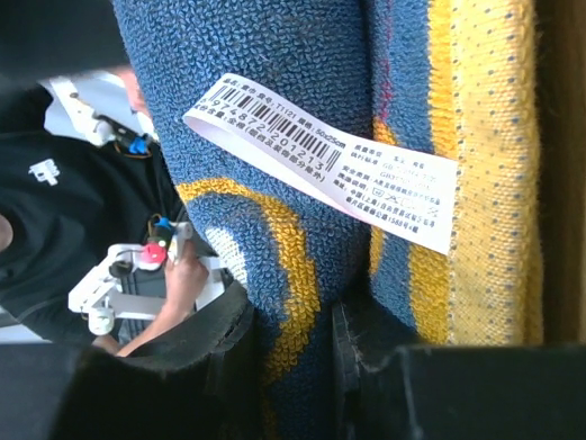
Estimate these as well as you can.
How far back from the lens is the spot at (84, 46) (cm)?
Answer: 16.1 centimeters.
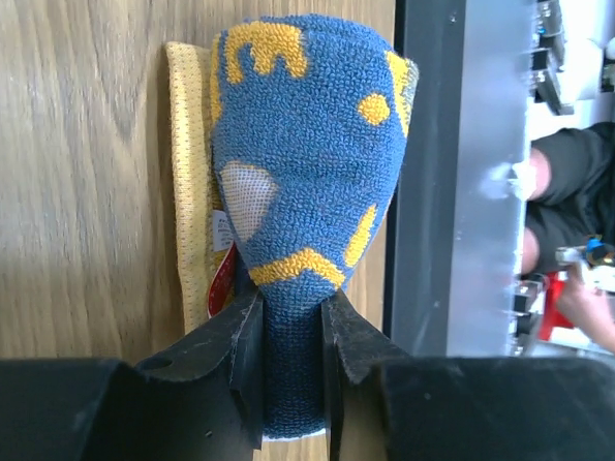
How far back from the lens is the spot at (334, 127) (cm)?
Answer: 11.5 centimeters.
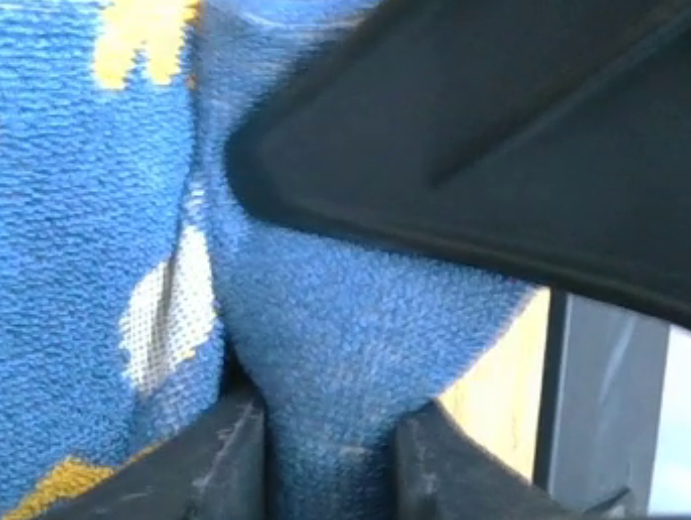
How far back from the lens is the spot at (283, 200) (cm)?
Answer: 11.6 centimeters.
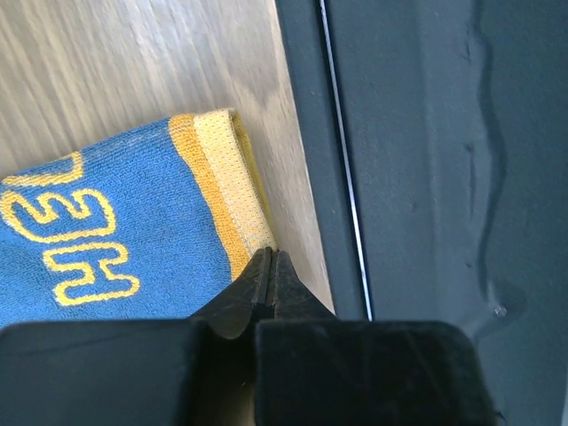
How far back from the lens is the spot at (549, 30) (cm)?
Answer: 16.2 centimeters.
